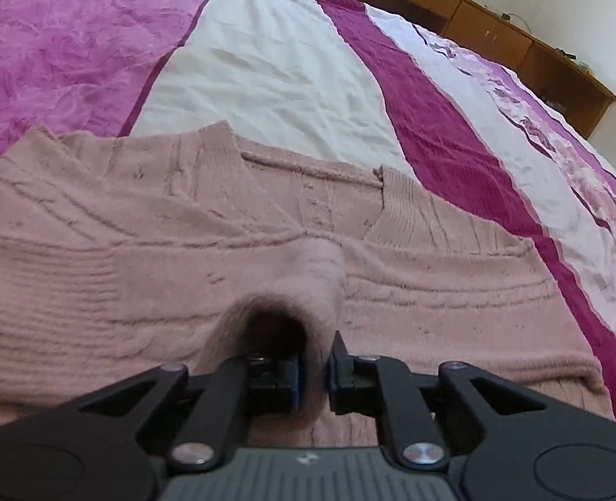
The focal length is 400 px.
1. Who is nearer to the camera, the dusty-pink knit cardigan at (155,241) or the spot at pixel (304,101)?
the dusty-pink knit cardigan at (155,241)
2. How far does the spot at pixel (562,38) sit from the dusty-pink knit cardigan at (155,241)?
approximately 3016 mm
3. Out of the spot at pixel (443,1) and the spot at pixel (40,170), which is closer in?
the spot at pixel (40,170)
4. hey which is further back, the spot at pixel (562,38) or the spot at pixel (157,203)
the spot at pixel (562,38)
5. For the log: distance between the spot at pixel (40,170) and the spot at pixel (443,1)?
approximately 2582 mm
6. What distance is the spot at pixel (338,50) from the camera at?
approximately 633 mm
7. distance camera the spot at pixel (396,445)
approximately 62 mm
